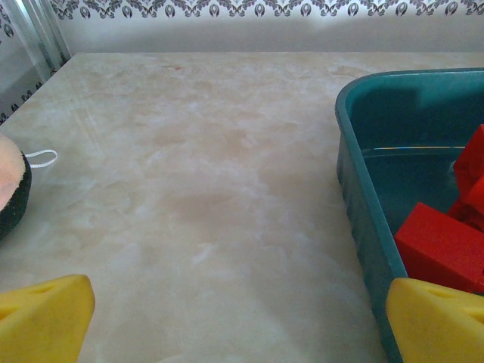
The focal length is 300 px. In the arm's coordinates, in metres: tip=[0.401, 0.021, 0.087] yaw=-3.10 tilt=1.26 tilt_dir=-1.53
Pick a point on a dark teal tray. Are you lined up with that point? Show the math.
Dark teal tray: pixel (407, 122)
Spot straight below the gripper: (240, 362)
Gap right in the image ≈ 0.127 m
Gap up in the image ≈ 0.152 m
Image right, in the arm's axes = (cos(yaw), sin(yaw)) = (cos(-3.10), sin(-3.10)) = (-0.999, -0.042)
Image up, in the arm's axes = (-sin(yaw), cos(yaw)) = (0.042, -0.999)
Move = gap right × image right + gap up × image up = 0.127 × (-0.999, -0.042) + 0.152 × (0.042, -0.999) = (-0.120, -0.157) m
Goal = tip + move = (0.401, 0.021) + (-0.120, -0.157) = (0.281, -0.136) m
Distance to move = √((-0.120)² + (-0.157)²) = 0.198 m
Lined up (within 0.02 m)? 0.198 ≥ 0.02, so no
